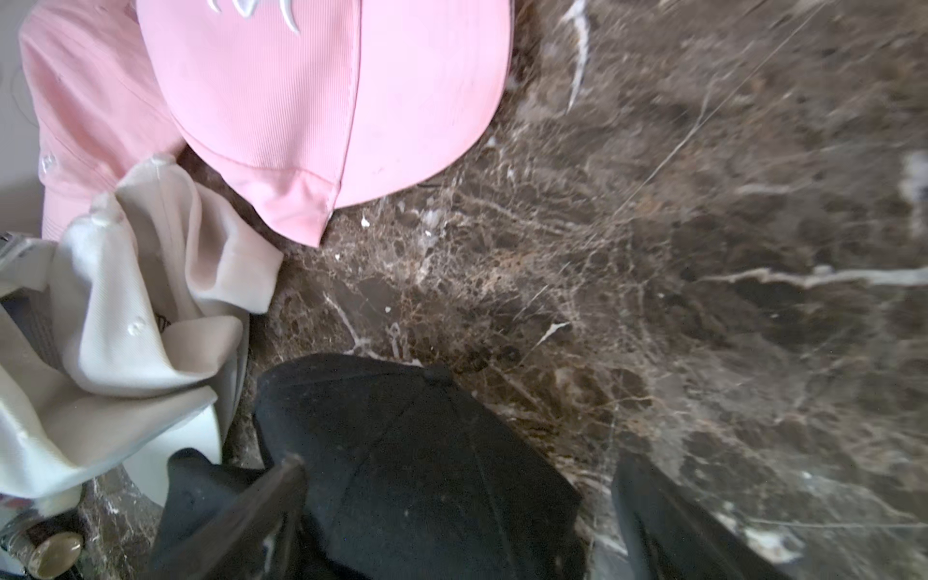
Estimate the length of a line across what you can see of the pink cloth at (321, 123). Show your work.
Real span ≈ 17.2 cm
Edge pixels: (177, 123), (488, 123)
Apparent span = 488 - 177 = 311 px
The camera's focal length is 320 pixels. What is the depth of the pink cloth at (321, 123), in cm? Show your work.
Depth = focal length · real span / apparent span = 320 · 17.2 / 311 = 17.7 cm
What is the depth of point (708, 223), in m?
0.137
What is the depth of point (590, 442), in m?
0.154
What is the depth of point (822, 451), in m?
0.120
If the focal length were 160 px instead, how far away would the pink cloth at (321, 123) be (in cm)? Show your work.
Depth = focal length · real span / apparent span = 160 · 17.2 / 311 = 8.8 cm
